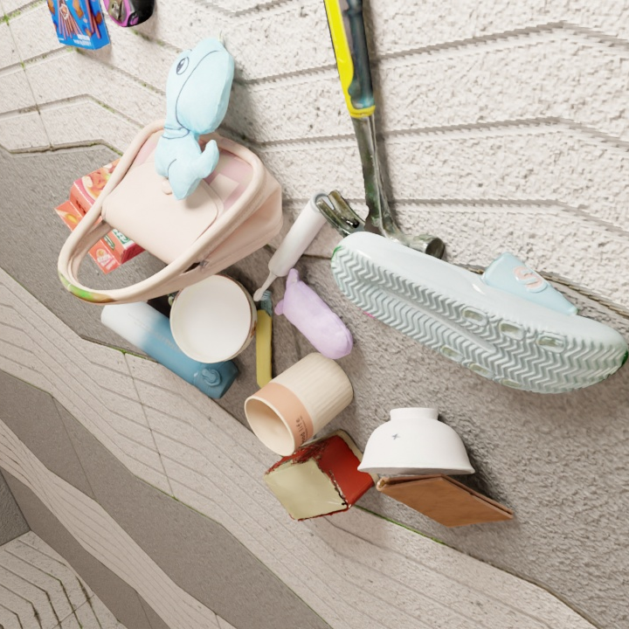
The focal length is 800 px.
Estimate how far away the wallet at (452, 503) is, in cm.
86.9
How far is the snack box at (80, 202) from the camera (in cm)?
102.5
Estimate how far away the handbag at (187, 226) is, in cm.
85.4
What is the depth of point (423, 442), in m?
0.808
